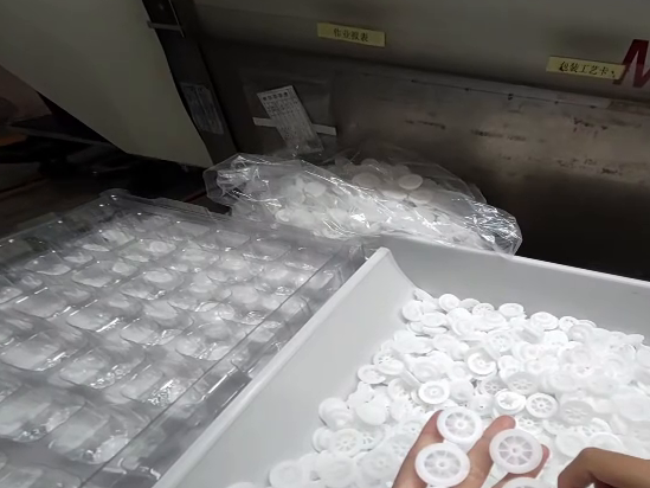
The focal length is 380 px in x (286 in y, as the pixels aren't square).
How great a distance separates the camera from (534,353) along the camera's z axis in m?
0.311

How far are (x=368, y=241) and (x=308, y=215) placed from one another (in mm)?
80

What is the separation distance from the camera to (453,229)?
415 mm

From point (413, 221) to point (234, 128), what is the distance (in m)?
0.344

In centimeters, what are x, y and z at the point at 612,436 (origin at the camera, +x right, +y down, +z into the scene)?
(21.5, 19.3, 21.4)

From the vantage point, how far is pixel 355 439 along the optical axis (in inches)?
10.82

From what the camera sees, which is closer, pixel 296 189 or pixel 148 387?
pixel 148 387

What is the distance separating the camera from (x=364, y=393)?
0.314m

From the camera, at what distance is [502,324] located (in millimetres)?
371

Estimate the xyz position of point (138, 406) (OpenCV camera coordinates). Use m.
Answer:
(-0.137, 0.161, 0.305)

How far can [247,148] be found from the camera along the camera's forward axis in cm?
64.7

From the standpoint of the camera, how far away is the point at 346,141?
0.567m

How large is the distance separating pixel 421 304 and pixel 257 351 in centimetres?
18.4

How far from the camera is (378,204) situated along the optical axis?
428mm

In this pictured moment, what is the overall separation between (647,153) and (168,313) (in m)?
0.548

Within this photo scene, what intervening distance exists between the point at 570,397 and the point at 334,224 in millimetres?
329

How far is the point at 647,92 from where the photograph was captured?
1.222 feet

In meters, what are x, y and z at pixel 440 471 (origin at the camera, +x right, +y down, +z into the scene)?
(0.051, 0.146, 0.154)

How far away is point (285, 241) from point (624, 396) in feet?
1.393
